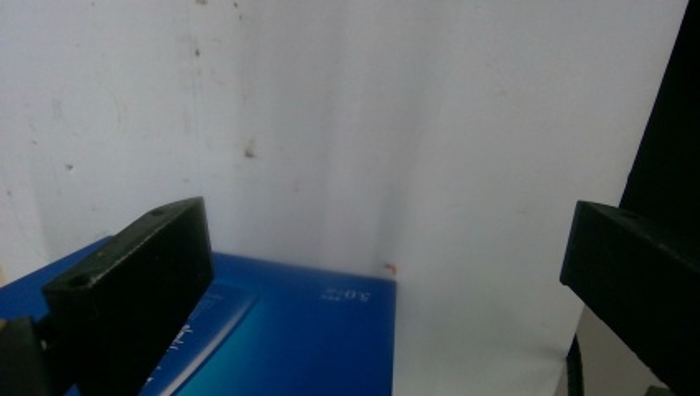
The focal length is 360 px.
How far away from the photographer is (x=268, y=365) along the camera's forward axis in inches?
7.36

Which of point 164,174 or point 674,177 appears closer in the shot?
point 674,177

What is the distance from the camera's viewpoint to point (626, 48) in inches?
8.21

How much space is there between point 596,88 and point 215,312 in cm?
27.2

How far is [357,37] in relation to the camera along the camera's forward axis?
0.23m

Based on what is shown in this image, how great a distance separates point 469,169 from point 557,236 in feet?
0.26

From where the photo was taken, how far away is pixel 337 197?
26.2 cm

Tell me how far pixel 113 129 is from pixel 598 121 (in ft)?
1.11

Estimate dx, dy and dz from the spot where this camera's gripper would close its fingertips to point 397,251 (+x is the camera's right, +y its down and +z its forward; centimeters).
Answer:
(2.5, 3.2, 15.6)

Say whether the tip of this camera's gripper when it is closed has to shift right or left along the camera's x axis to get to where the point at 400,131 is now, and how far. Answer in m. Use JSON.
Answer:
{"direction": "right", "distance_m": 0.024}

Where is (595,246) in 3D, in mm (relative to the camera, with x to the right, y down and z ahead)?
(58, 11, 84)

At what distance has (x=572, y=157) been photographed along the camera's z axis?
0.23 meters

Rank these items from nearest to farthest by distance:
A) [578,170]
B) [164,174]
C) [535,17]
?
1. [535,17]
2. [578,170]
3. [164,174]

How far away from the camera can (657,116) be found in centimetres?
21.8

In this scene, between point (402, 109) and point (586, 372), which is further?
point (586, 372)

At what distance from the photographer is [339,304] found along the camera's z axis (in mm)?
242

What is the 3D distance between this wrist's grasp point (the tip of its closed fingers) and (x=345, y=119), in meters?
0.14

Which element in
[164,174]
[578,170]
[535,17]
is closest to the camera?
[535,17]

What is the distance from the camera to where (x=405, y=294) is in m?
0.28

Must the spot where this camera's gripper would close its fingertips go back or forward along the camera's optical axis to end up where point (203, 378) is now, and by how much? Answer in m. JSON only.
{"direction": "forward", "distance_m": 0.060}

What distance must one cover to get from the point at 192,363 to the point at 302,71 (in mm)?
184

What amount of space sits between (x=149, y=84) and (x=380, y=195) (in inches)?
7.26

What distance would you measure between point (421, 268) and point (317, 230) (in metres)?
0.08

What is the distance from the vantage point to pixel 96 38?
0.824ft

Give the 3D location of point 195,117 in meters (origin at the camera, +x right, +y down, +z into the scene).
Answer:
(-0.112, -0.058, 0.259)

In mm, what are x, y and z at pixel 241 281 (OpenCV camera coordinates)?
(-77, 59, 256)

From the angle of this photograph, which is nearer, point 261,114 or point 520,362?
point 261,114
